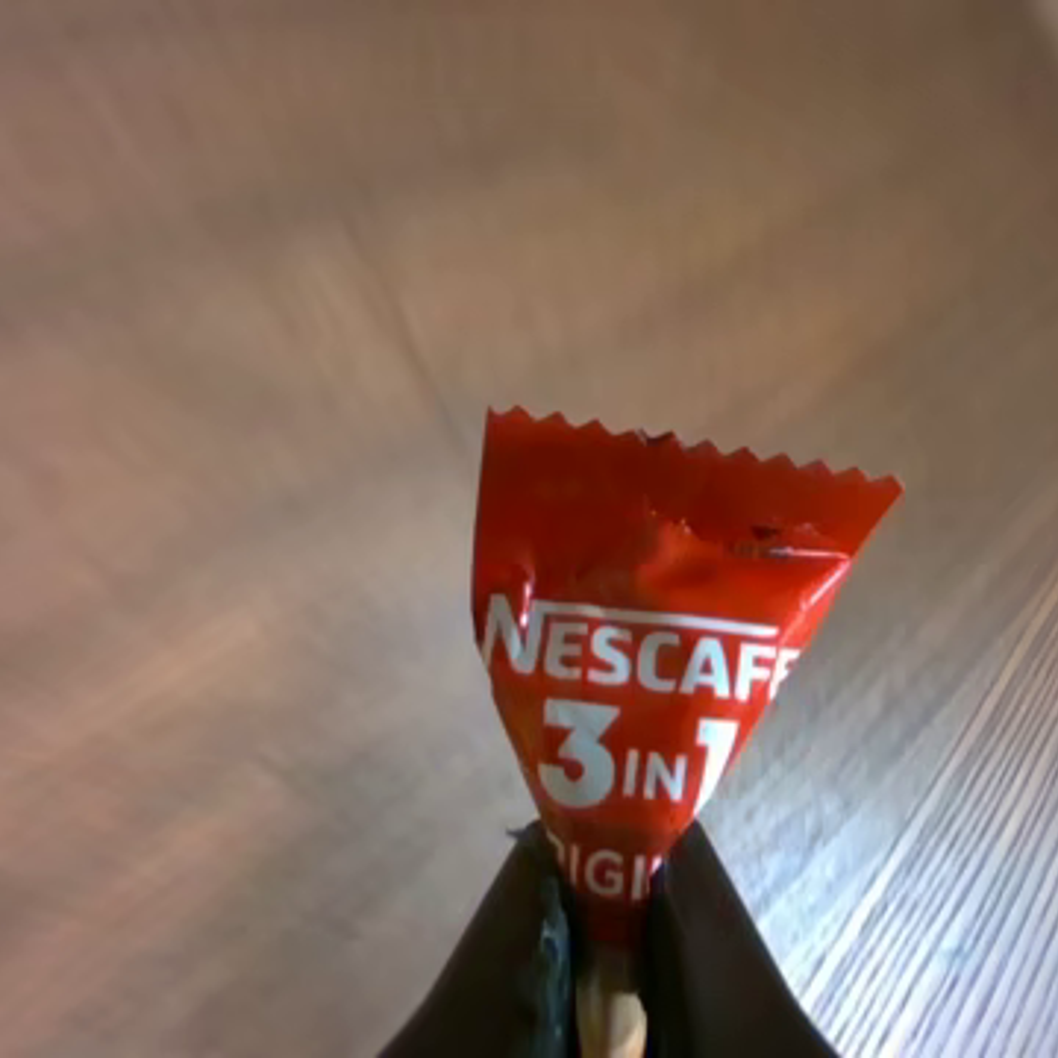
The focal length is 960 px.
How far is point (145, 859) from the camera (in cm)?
16.2
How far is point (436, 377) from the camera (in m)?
0.222
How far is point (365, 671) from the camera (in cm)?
19.3
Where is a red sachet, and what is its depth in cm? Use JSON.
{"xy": [665, 548], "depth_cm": 8.8}
